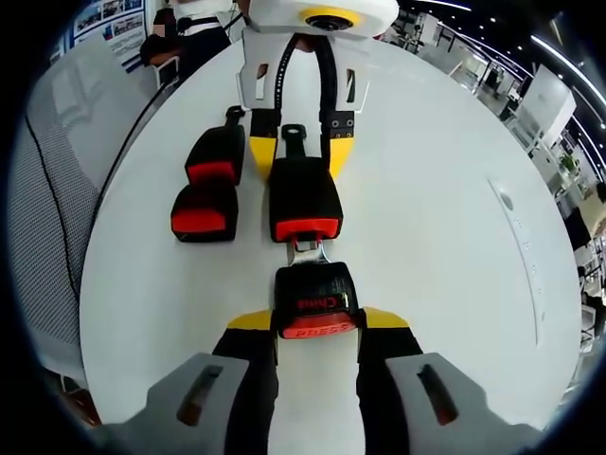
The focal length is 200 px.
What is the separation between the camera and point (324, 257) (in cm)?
14.3

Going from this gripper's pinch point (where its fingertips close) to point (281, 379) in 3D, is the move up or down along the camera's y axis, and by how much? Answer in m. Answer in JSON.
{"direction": "down", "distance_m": 0.042}

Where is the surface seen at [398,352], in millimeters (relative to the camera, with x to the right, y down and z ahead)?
(36, 51, 64)

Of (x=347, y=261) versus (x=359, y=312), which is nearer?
(x=359, y=312)

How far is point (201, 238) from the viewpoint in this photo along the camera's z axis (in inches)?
5.42

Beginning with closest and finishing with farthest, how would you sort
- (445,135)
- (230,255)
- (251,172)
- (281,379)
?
1. (281,379)
2. (230,255)
3. (251,172)
4. (445,135)

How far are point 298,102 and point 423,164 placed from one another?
200 millimetres

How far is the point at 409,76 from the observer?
437mm

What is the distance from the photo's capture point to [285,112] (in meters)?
0.25

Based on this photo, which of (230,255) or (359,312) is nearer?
(359,312)

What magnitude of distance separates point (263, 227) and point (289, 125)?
134mm

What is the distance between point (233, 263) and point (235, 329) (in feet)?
0.23

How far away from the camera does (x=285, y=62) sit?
0.11 meters

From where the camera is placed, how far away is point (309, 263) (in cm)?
13.9

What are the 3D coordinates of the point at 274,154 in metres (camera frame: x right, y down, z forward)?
(-0.029, -0.058, 0.155)

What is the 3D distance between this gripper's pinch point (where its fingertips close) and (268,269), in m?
0.05

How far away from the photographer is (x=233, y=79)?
0.32m

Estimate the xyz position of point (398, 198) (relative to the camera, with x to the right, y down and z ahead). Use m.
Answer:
(0.090, -0.028, 0.190)

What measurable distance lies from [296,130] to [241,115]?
84mm

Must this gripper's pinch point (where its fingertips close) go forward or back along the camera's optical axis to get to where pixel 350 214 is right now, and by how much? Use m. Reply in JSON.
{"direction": "forward", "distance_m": 0.049}

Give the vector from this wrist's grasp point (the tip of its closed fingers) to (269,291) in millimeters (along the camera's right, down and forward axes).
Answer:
(-33, -15, 11)

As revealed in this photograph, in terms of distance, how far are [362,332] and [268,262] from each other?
3.38 inches

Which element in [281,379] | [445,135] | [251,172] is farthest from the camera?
[445,135]

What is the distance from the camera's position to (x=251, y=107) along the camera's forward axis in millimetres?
123

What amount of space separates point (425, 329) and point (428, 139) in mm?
270

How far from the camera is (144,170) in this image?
7.14 inches
